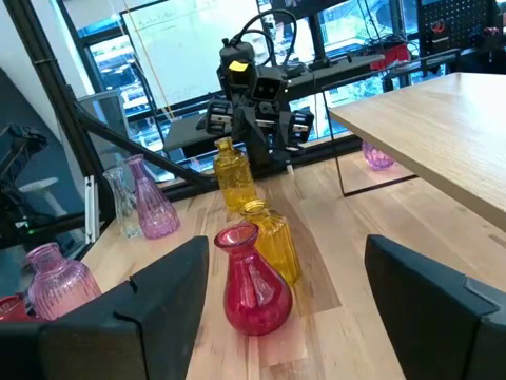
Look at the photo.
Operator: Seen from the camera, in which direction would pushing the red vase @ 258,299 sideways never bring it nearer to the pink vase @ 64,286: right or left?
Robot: Right
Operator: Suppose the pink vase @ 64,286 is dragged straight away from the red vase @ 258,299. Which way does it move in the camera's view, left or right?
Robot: Left
